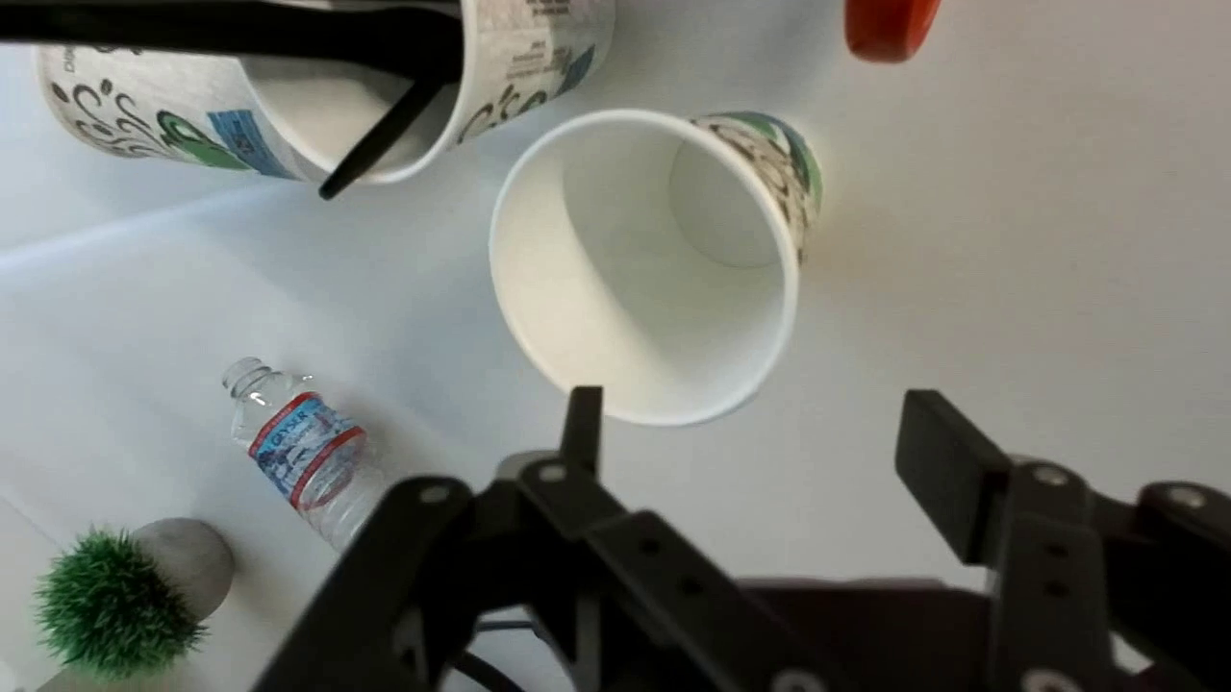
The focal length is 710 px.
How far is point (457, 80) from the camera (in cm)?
22.8
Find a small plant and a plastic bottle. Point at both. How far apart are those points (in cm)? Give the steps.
Small plant: pixel (121, 605), depth ≈ 49.4 cm
Plastic bottle: pixel (302, 446), depth ≈ 38.6 cm
Offset across the image ≈ 21.6 cm
Depth offset = 49.4 − 38.6 = 10.8 cm
Total distance = √(offset across the image² + depth offset²) = √(21.6² + 10.8²) = 24.1 cm
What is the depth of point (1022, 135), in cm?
23.3
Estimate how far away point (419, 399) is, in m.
0.41
